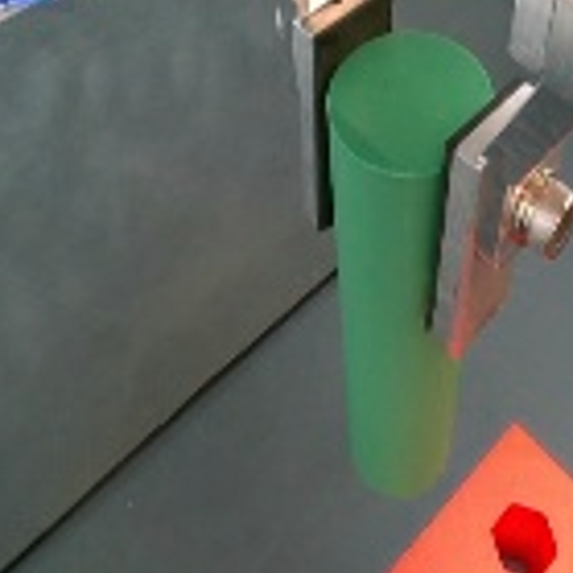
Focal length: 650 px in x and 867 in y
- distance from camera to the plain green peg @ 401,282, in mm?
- approximately 136 mm
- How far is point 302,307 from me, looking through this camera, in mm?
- approximately 491 mm
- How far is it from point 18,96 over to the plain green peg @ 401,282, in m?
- approximately 0.332 m
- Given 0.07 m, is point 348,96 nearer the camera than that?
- no
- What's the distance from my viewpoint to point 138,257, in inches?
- approximately 17.1 in
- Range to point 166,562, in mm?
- approximately 393 mm
